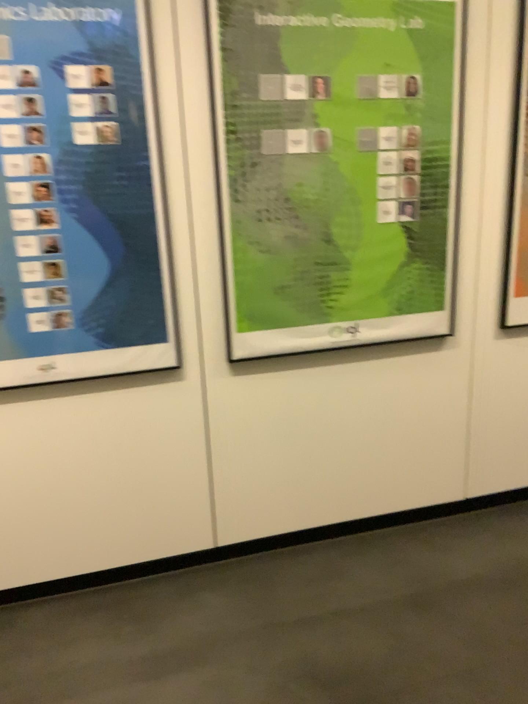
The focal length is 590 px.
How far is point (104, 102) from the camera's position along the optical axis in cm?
182

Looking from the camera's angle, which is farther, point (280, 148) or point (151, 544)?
point (151, 544)

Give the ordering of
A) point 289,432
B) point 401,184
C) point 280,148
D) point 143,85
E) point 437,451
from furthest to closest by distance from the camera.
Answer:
1. point 437,451
2. point 289,432
3. point 401,184
4. point 280,148
5. point 143,85

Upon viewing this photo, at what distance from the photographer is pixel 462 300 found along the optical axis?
7.81ft

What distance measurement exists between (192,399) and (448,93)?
1444 mm

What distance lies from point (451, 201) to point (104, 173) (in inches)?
50.1

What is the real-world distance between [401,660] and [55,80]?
2.08 meters

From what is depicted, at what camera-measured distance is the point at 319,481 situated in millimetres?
2414

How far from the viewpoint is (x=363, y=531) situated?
2516mm

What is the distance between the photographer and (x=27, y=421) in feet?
6.66

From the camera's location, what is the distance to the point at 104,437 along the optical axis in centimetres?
212

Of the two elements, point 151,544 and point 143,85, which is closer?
point 143,85

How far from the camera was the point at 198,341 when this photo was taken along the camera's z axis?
213 cm

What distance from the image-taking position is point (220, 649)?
1.92 meters

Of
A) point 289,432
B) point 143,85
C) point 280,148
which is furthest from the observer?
point 289,432

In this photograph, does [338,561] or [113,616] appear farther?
[338,561]

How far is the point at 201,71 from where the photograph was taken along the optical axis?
1892 mm

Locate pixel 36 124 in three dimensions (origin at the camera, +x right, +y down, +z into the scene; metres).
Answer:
(-0.69, -0.67, 1.79)

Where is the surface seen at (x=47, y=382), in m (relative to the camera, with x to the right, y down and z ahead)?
(-0.74, 0.13, 2.00)

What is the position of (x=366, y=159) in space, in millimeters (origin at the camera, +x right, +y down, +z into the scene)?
(367, -658, 2096)

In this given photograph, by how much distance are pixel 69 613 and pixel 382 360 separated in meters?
1.50

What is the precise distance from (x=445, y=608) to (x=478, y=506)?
2.39 feet

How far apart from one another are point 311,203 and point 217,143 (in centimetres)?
38
